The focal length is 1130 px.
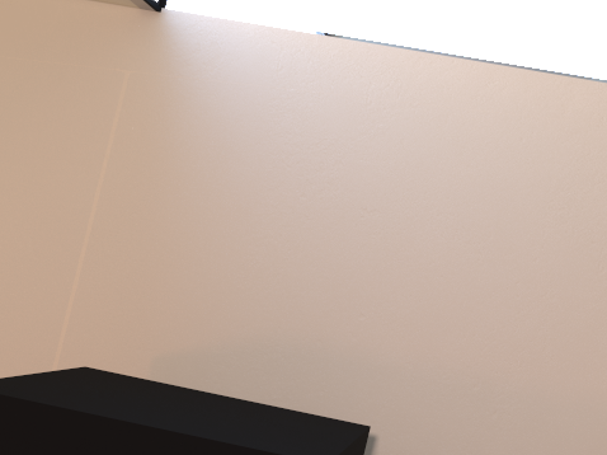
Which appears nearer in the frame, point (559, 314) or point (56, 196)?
point (559, 314)

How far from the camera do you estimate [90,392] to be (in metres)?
2.86

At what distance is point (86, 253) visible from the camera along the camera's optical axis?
372cm

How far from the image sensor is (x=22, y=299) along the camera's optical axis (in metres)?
3.75

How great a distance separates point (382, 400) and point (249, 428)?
88cm

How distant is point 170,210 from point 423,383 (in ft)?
3.24

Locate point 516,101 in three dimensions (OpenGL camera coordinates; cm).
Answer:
(67, 40, -353)

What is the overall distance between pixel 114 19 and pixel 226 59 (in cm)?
40

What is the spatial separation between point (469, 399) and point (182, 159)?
1204 mm

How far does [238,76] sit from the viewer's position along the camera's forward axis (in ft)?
12.1

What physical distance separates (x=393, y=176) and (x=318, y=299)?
0.46m

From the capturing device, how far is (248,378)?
360 cm

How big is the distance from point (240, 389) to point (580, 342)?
3.56 ft

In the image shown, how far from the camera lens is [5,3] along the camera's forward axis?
386 cm

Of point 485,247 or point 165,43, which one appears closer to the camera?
point 485,247

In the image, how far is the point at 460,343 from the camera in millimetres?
3490

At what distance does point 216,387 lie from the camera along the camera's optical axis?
362cm

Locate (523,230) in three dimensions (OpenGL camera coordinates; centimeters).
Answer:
(69, -1, -348)

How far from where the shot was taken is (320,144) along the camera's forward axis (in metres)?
3.62

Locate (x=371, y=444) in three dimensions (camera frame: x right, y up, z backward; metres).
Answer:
(0.21, -0.68, -3.52)

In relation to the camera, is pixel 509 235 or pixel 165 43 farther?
pixel 165 43
